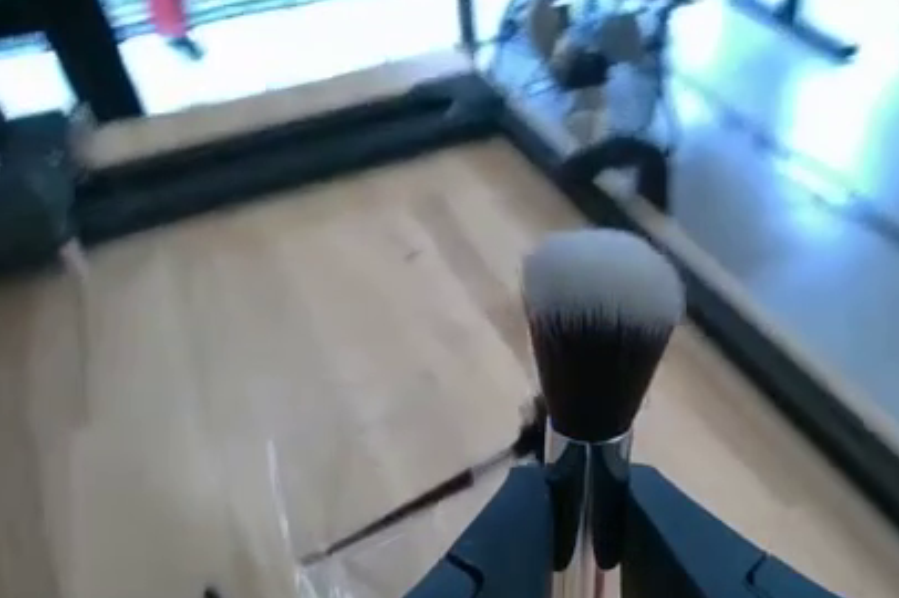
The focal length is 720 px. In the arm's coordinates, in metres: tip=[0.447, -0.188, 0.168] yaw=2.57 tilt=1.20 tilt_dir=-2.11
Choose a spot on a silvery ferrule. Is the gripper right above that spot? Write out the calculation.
Silvery ferrule: pixel (574, 492)
Where the gripper would land: (591, 493)
Gap right in the image ≈ -0.003 m
Gap up in the image ≈ -0.008 m
Image right, in the arm's axes = (cos(yaw), sin(yaw)) = (cos(2.57), sin(2.57)) = (-0.841, 0.541)
Image up, in the arm's axes = (-sin(yaw), cos(yaw)) = (-0.541, -0.841)
Move = gap right · image right + gap up · image up = -0.003 · (-0.841, 0.541) + (-0.008) · (-0.541, -0.841) = (0.007, 0.005) m
Goal = tip + move = (0.447, -0.188) + (0.007, 0.005) = (0.454, -0.183) m
Length of the move = √(0.007² + 0.005²) = 0.009 m
Lined up (within 0.02 m)? 0.009 < 0.02, so yes
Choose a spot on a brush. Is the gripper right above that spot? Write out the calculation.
Brush: pixel (424, 503)
Where the gripper would land: (591, 493)
Gap right in the image ≈ -0.067 m
Gap up in the image ≈ 0.130 m
Image right, in the arm's axes = (cos(yaw), sin(yaw)) = (cos(2.57), sin(2.57)) = (-0.841, 0.541)
Image up, in the arm's axes = (-sin(yaw), cos(yaw)) = (-0.541, -0.841)
Move = gap right · image right + gap up · image up = -0.067 · (-0.841, 0.541) + 0.130 · (-0.541, -0.841) = (-0.014, -0.146) m
Goal = tip + move = (0.447, -0.188) + (-0.014, -0.146) = (0.433, -0.334) m
Length of the move = √((-0.014)² + (-0.146)²) = 0.147 m
Lined up (within 0.02 m)? 0.147 ≥ 0.02, so no
